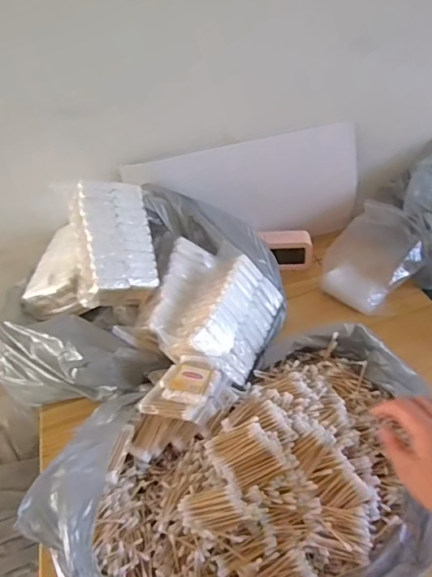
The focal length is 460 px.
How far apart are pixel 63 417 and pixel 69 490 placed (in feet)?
1.16

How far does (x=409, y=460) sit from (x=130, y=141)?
97.3cm

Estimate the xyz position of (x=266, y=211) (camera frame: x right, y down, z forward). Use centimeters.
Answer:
(12.8, -19.3, 115.4)

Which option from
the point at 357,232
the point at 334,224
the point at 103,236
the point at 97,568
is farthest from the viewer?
the point at 334,224

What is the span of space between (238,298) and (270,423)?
21.3 centimetres

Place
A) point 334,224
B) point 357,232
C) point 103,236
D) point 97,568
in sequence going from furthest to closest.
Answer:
point 334,224 > point 357,232 > point 103,236 > point 97,568

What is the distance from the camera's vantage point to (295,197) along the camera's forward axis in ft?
3.66

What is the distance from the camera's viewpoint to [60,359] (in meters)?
0.69

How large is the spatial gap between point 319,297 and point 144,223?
435 mm

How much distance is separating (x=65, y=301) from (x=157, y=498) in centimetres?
35.9

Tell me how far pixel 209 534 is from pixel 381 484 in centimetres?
22.1

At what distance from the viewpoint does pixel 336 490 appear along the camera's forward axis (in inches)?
21.51

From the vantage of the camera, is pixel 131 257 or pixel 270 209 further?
pixel 270 209

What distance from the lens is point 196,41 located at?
108.7 centimetres

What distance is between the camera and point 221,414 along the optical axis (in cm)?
63.4

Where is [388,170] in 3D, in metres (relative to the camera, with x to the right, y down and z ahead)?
(0.399, -0.273, 1.060)

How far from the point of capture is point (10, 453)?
114.1cm

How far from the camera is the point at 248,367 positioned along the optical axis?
27.28 inches

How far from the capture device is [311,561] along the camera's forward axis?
0.54 meters

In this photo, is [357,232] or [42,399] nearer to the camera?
[42,399]

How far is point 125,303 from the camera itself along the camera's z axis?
77.1 centimetres

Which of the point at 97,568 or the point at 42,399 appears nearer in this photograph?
the point at 97,568

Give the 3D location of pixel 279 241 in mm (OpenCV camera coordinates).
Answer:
(138, -101, 995)
